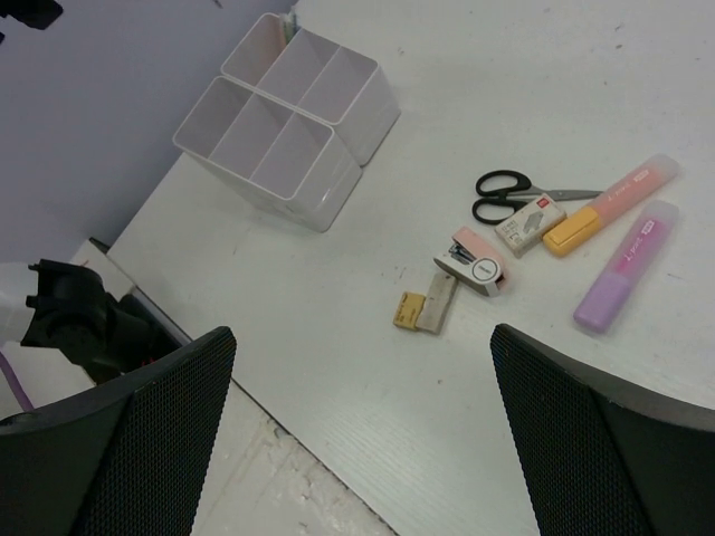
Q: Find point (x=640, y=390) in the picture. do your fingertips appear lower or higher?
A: Higher.
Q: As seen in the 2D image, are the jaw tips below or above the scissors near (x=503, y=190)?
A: Below.
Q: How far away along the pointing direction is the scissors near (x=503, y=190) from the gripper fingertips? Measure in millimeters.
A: 244 millimeters.
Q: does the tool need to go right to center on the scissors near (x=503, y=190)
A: Yep.
